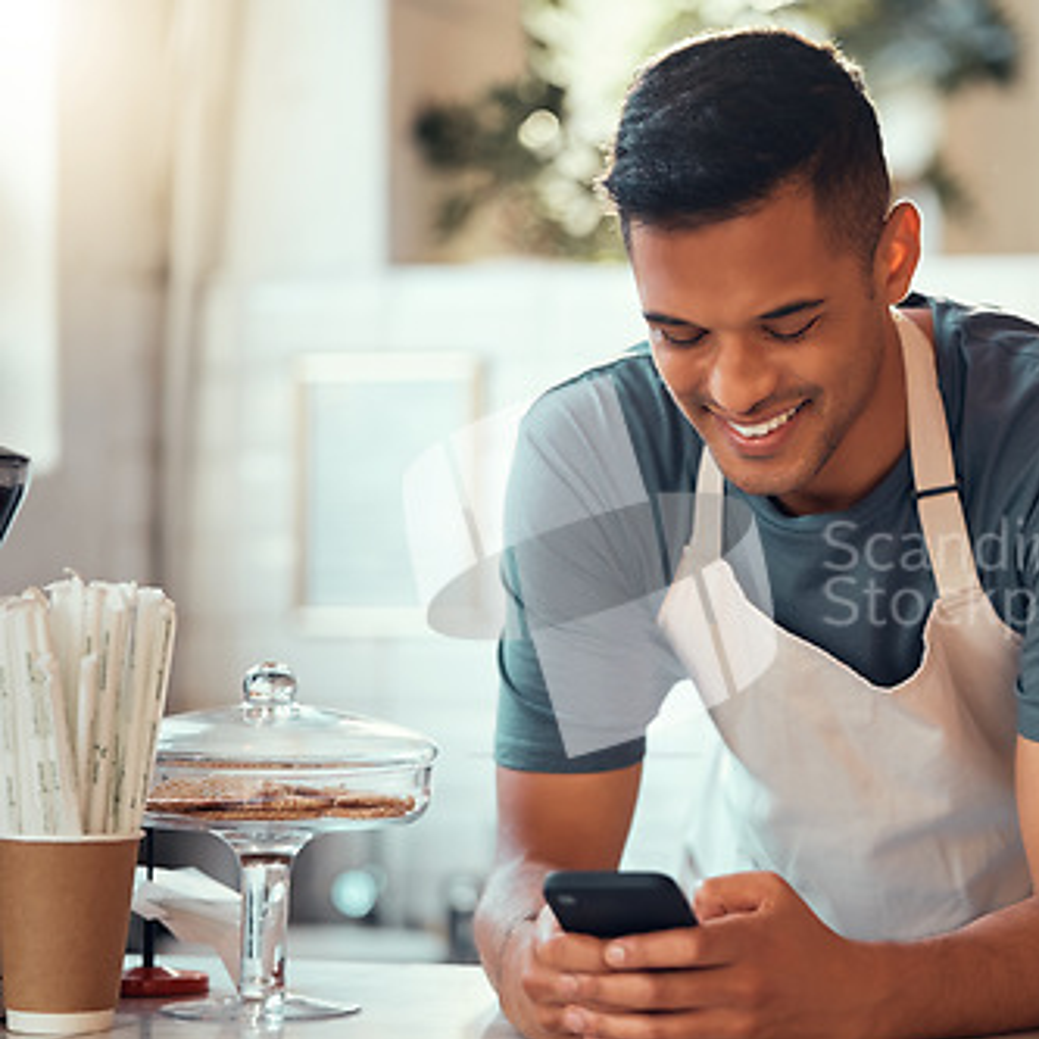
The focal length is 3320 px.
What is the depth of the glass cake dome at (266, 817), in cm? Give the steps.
Opposite edges: (281, 664), (281, 1020)
Physical size ≈ 19.0 cm
Size in the image = 1020 − 664 = 356 px
Distance = focal length × physical size / size in the image = 3320 × 19.0 / 356 = 177.2 cm
